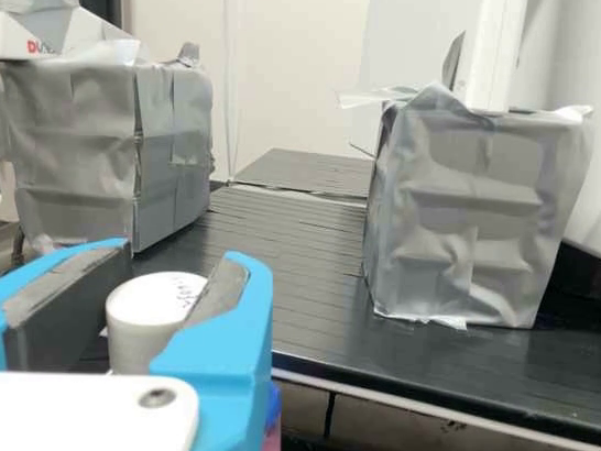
Distance of the surface at (580, 243) from the lens? (in mm) A rough figure will do. Format: JSON -> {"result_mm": 265}
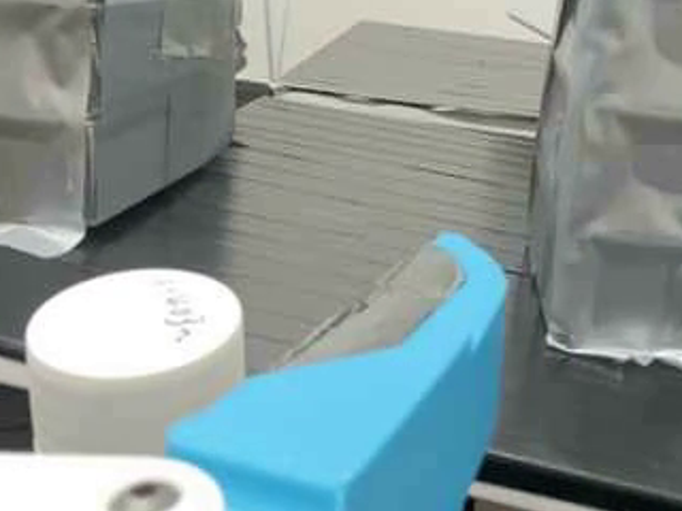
Distance of the surface at (90, 177) from the lens? (in mm) A rough figure will do. Format: JSON -> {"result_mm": 304}
